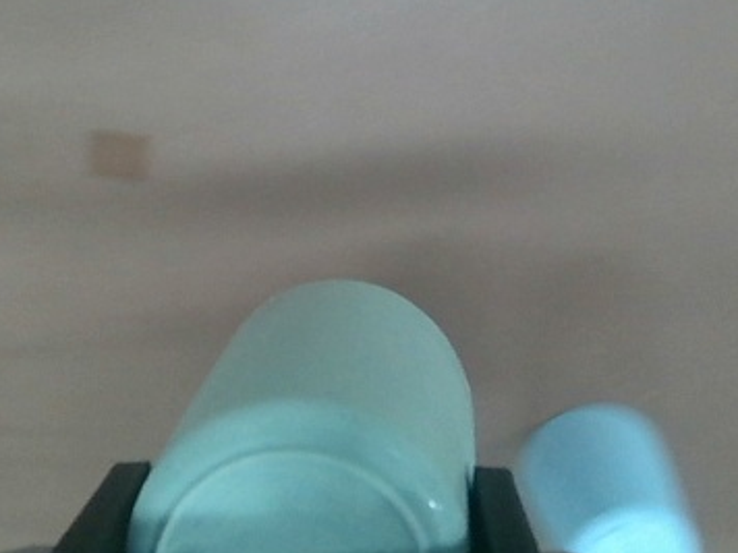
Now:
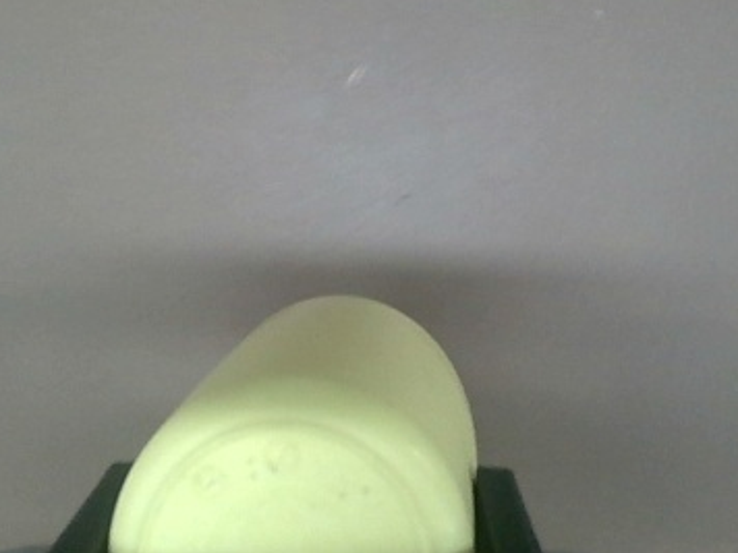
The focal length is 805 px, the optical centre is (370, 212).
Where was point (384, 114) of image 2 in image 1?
out of view
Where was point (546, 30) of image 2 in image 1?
out of view
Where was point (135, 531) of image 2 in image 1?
moved
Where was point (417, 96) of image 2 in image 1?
out of view
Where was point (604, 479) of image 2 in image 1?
out of view
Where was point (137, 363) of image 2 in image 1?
out of view
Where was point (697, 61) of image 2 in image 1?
out of view
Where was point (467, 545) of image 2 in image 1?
moved
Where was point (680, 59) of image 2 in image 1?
out of view
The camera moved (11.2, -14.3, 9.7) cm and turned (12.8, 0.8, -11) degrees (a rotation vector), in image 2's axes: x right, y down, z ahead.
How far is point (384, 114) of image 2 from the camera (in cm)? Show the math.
In image 1: out of view, so can't triangulate
Depth ~ 29.4 cm
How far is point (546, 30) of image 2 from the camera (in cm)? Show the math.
In image 1: out of view, so can't triangulate
Depth ~ 29.2 cm
